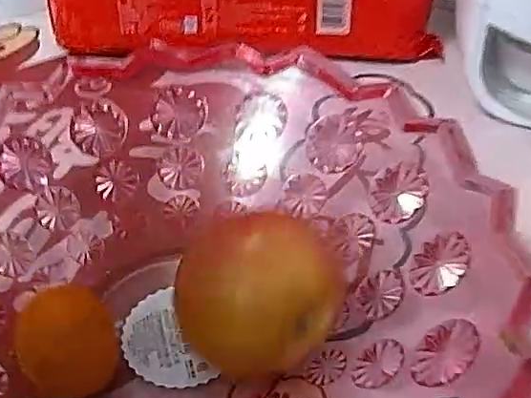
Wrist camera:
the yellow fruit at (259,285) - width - 0.060 m
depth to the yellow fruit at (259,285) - 0.196 m
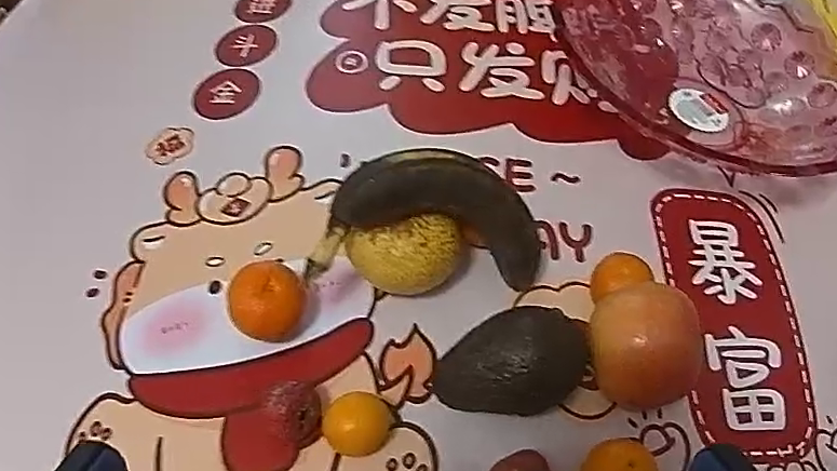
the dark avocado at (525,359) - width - 0.071 m
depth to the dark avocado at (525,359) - 0.317 m
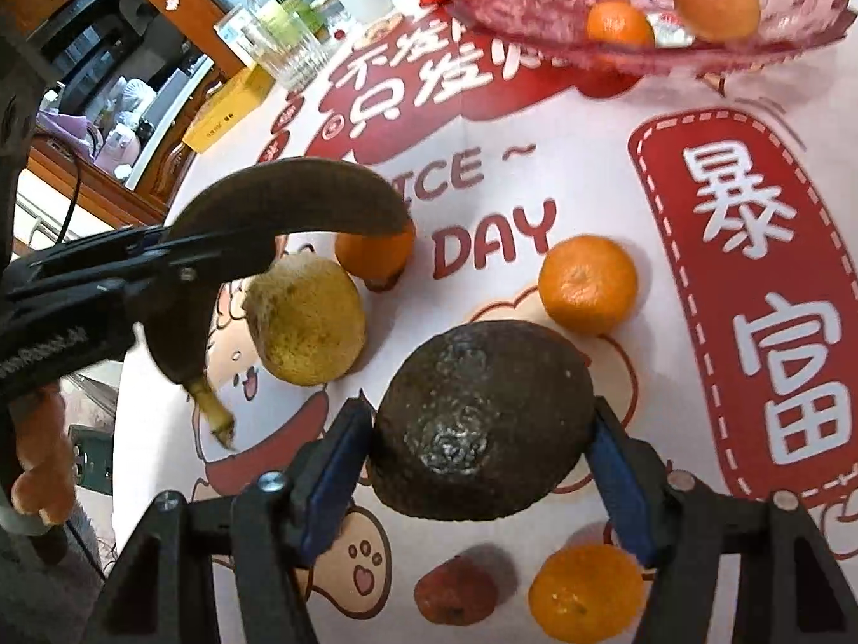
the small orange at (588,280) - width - 0.038 m
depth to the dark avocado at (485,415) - 0.088 m
